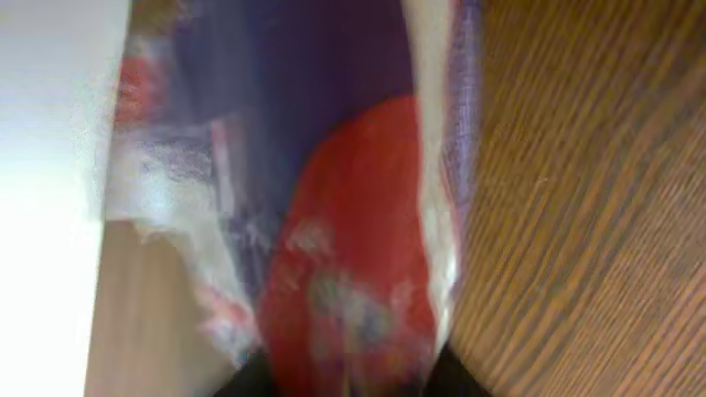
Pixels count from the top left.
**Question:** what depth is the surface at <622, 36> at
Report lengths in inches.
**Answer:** The surface at <622, 36> sits about 5 inches away.

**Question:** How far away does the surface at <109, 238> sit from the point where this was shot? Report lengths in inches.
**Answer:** The camera is 16 inches from the surface at <109, 238>.

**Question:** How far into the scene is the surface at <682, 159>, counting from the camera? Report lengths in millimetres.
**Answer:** Depth: 131 millimetres.

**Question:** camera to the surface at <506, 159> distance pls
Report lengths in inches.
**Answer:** 6 inches.

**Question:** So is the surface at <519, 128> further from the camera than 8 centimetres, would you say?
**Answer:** yes

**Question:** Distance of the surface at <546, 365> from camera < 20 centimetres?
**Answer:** yes

